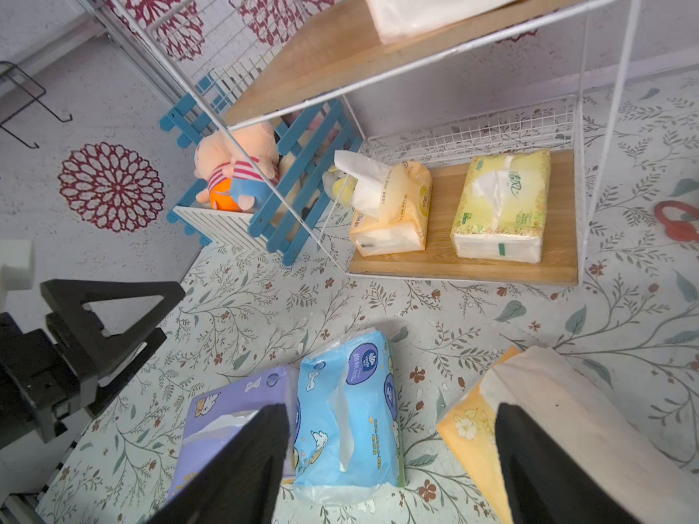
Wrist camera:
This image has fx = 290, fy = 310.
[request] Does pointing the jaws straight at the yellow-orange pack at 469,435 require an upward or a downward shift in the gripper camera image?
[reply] down
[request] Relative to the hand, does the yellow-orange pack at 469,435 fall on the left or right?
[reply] right
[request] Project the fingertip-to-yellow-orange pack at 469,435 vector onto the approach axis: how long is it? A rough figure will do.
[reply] 84 millimeters
